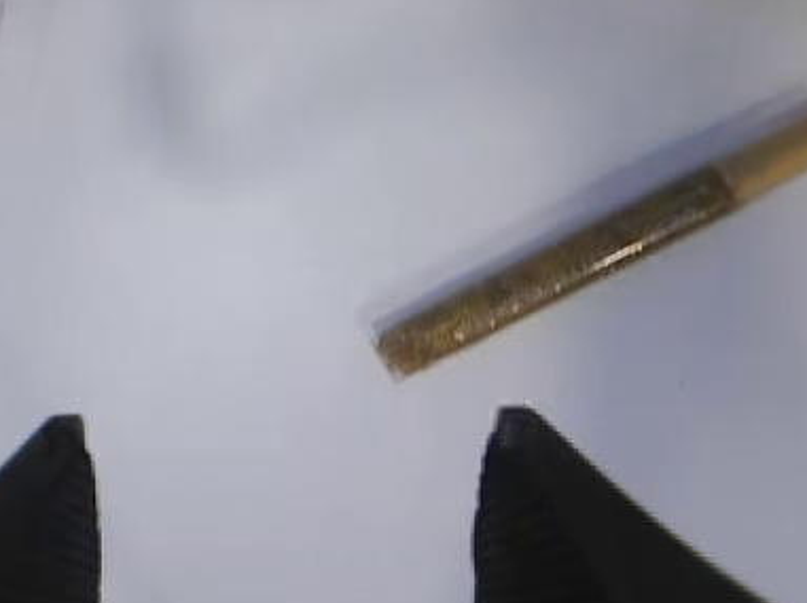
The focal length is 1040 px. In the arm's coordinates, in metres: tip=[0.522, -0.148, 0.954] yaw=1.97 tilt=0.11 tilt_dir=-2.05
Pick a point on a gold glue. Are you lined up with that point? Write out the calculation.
Gold glue: at (615, 238)
Where the gripper would land: (312, 118)
Error right in the image ≈ 0.077 m
Error up in the image ≈ -0.027 m
Image right, in the arm's axes = (cos(yaw), sin(yaw)) = (cos(1.97), sin(1.97)) = (-0.389, 0.921)
Image up, in the arm's axes = (-sin(yaw), cos(yaw)) = (-0.921, -0.389)
Move = error right × image right + error up × image up = 0.077 × (-0.389, 0.921) + (-0.027) × (-0.921, -0.389) = (-0.005, 0.081) m
New position = tip + move = (0.522, -0.148) + (-0.005, 0.081) = (0.517, -0.067) m
Distance to move = √((-0.005)² + 0.081²) = 0.081 m
Lined up (within 0.02 m)? 0.081 ≥ 0.02, so no
